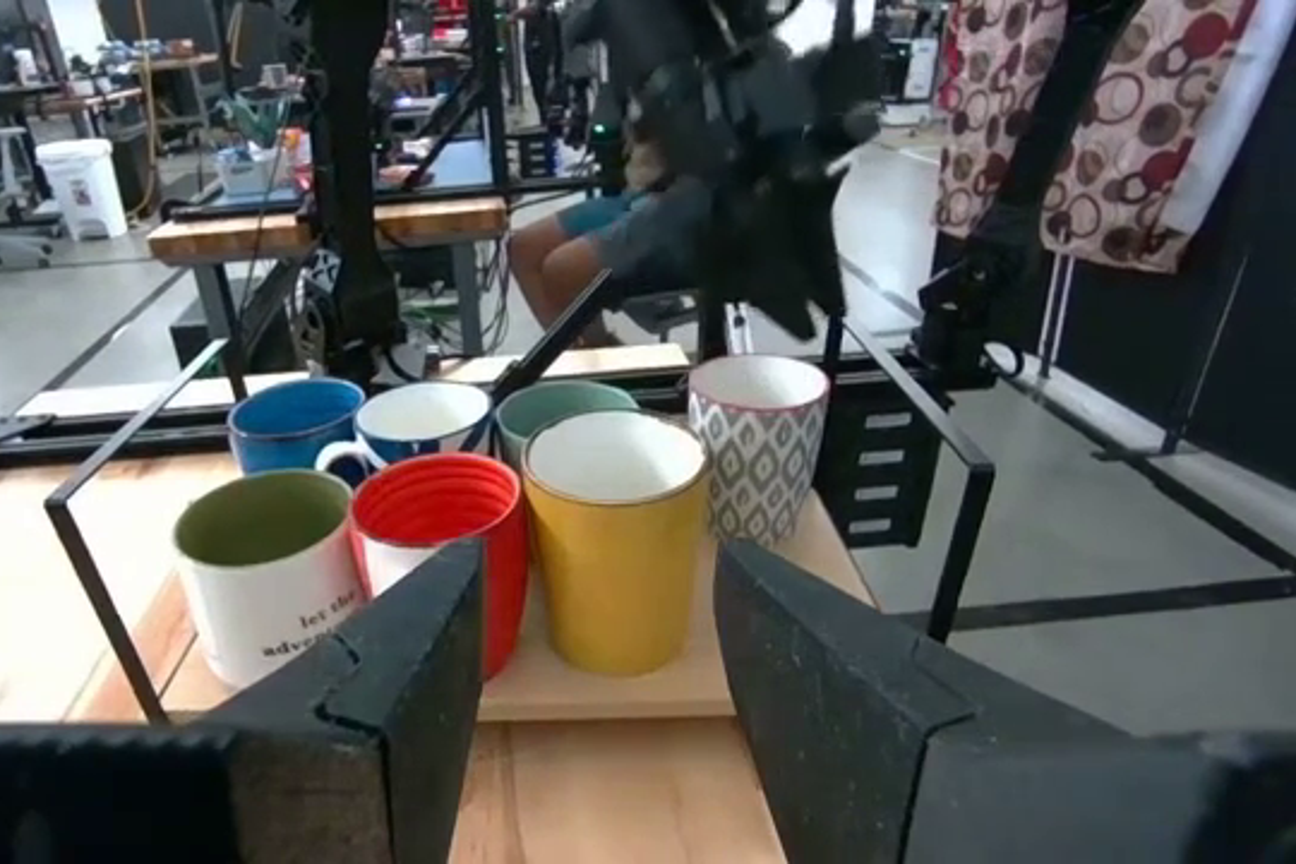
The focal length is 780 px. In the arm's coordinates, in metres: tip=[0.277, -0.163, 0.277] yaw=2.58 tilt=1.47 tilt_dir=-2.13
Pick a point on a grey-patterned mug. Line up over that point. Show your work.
Grey-patterned mug: pixel (759, 445)
Going straight down, the gripper lands: below the picture
Error right in the picture: about 0.114 m
Error up in the picture: about 0.326 m
Picture right, in the arm's axes = (cos(yaw), sin(yaw)) = (cos(2.58), sin(2.58)) = (-0.846, 0.533)
Picture up, in the arm's axes = (-sin(yaw), cos(yaw)) = (-0.533, -0.846)
Move = error right * picture right + error up * picture up = 0.114 * (-0.846, 0.533) + 0.326 * (-0.533, -0.846) = (-0.270, -0.215) m
New position = tip + move = (0.277, -0.163) + (-0.270, -0.215) = (0.007, -0.378) m
Distance to move = sqrt((-0.270)^2 + (-0.215)^2) = 0.345 m
Lined up to begin with (within 0.02 m)? 0.345 >= 0.02, so no
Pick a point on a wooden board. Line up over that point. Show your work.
Wooden board: pixel (562, 697)
Going straight down, the gripper lands: below the picture
Error right in the picture: about -0.008 m
Error up in the picture: about 0.221 m
Picture right, in the arm's axes = (cos(yaw), sin(yaw)) = (cos(2.58), sin(2.58)) = (-0.846, 0.533)
Picture up, in the arm's axes = (-sin(yaw), cos(yaw)) = (-0.533, -0.846)
Move = error right * picture right + error up * picture up = -0.008 * (-0.846, 0.533) + 0.221 * (-0.533, -0.846) = (-0.111, -0.191) m
New position = tip + move = (0.277, -0.163) + (-0.111, -0.191) = (0.166, -0.354) m
Distance to move = sqrt((-0.111)^2 + (-0.191)^2) = 0.221 m
Lined up to begin with (within 0.02 m)? 0.221 >= 0.02, so no
